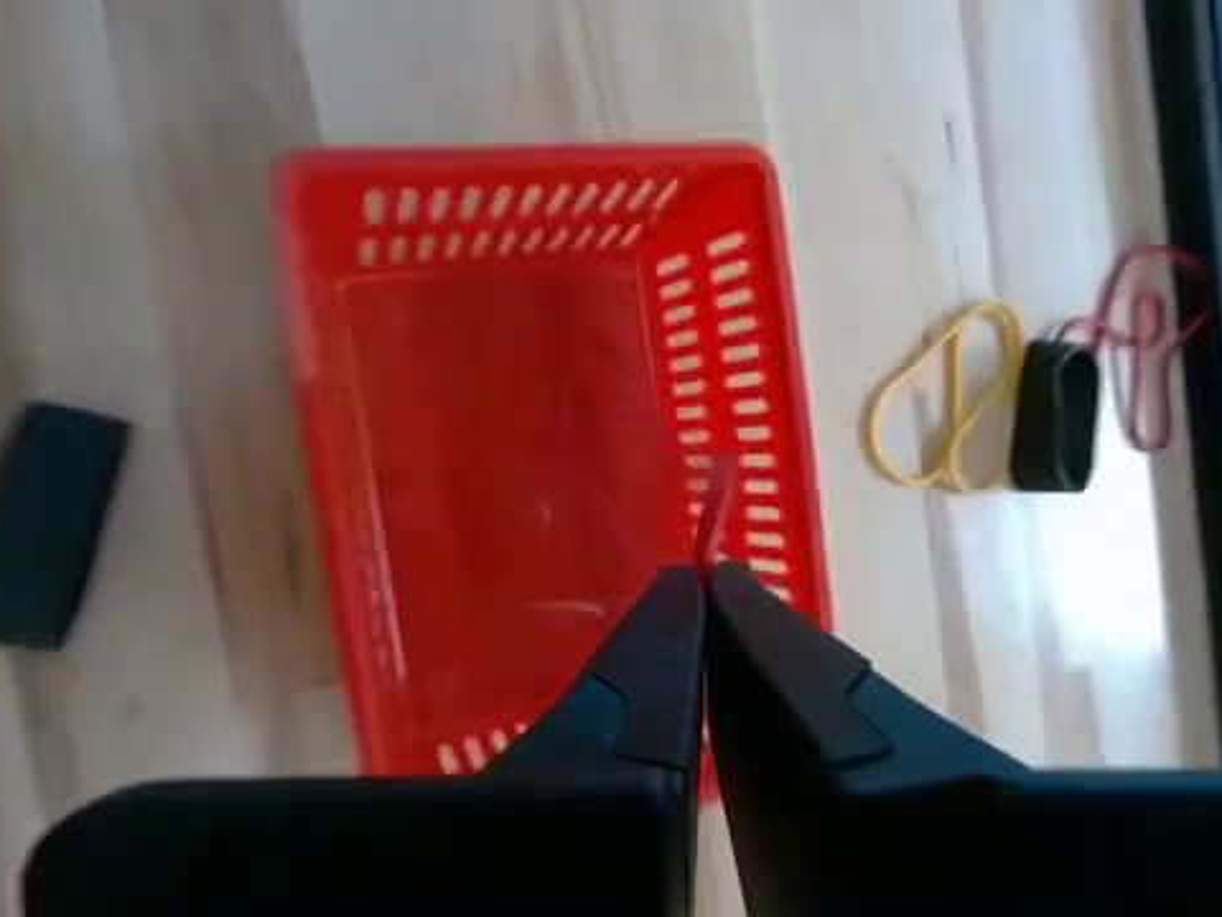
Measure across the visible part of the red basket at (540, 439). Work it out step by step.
Physical size ≈ 11.3 cm
Opposite edges: (309, 470), (804, 410)
Size in pixels = sqrt((804 - 309)^2 + (470 - 410)^2) = 499 px
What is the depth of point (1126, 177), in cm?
32.4
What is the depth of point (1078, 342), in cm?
29.0
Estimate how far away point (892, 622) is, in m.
0.283
